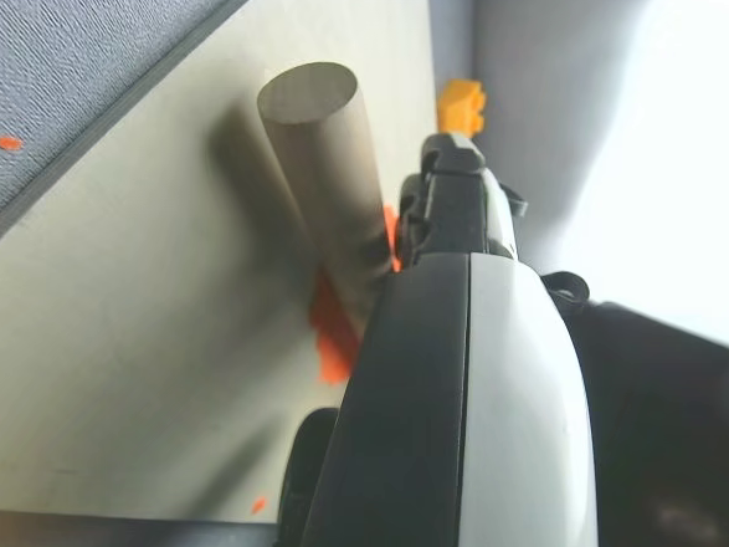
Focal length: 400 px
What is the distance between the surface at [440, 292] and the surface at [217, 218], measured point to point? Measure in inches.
The distance is about 2.8 in.

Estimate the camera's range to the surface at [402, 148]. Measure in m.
Its depth is about 0.207 m.

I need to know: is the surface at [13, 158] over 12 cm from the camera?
No

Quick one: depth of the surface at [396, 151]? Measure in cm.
Somewhere near 20.1 cm.

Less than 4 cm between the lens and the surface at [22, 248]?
No

